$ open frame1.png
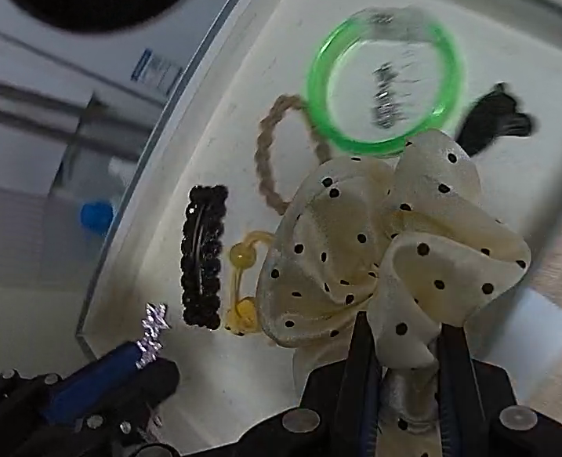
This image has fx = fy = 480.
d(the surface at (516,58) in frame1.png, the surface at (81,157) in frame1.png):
92.2 centimeters.
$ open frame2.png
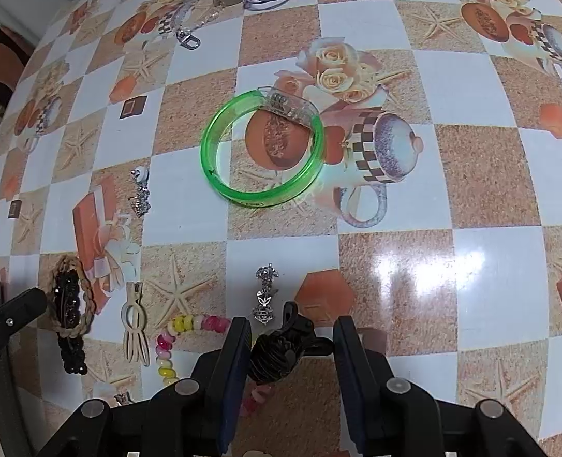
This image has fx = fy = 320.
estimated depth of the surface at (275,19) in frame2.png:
22.2 centimeters.
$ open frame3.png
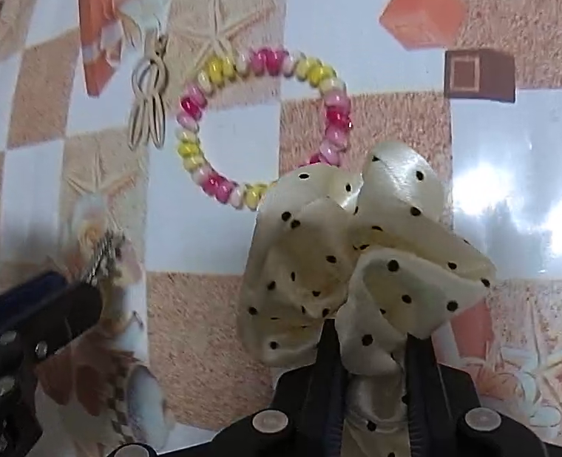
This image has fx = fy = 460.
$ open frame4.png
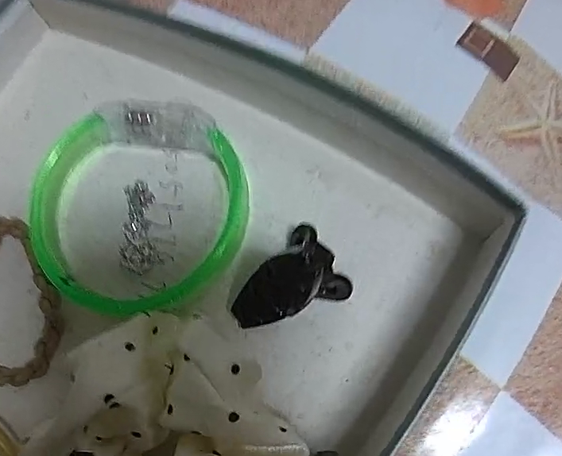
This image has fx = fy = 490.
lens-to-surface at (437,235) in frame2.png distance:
15.7 centimeters.
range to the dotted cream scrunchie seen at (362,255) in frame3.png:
9.9 centimeters.
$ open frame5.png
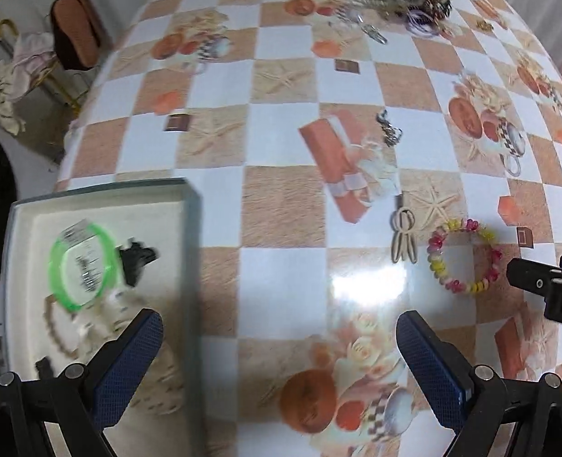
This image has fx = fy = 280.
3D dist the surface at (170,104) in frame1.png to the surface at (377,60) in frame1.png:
12.0 centimeters.
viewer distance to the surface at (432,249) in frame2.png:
15.6 centimeters.
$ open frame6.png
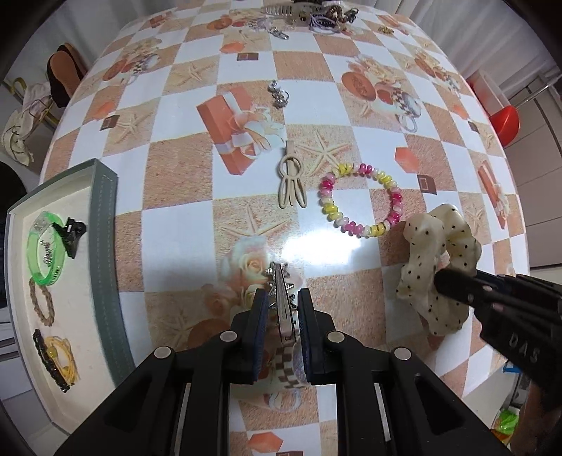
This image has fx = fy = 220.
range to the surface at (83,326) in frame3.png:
16.4 centimeters.
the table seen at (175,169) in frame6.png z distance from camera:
15.9 centimeters.
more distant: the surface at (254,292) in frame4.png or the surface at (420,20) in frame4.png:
The surface at (420,20) in frame4.png.
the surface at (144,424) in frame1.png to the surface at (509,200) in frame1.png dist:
18.4 centimeters.
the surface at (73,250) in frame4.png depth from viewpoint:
16.4 centimeters.
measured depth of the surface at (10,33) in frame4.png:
17.9 centimeters.
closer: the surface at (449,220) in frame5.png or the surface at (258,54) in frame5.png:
The surface at (449,220) in frame5.png.
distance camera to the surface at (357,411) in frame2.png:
6.7 centimeters.
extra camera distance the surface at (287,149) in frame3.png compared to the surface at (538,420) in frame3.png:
4.2 centimeters.
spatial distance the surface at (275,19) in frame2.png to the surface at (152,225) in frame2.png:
18.9 centimeters.
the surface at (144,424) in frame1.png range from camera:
18.6 centimeters.
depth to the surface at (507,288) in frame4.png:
15.8 centimeters.
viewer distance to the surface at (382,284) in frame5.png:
19.4 centimeters.
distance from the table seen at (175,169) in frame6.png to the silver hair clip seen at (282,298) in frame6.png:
13.4 centimeters.
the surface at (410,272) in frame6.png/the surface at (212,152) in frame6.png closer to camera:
The surface at (410,272) in frame6.png.
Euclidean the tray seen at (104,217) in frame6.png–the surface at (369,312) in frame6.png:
22.7 centimeters.
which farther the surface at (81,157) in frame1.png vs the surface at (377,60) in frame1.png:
The surface at (81,157) in frame1.png.
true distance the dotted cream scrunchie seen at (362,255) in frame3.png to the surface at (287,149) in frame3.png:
8.0 centimeters.
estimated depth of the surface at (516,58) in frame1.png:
19.3 centimeters.
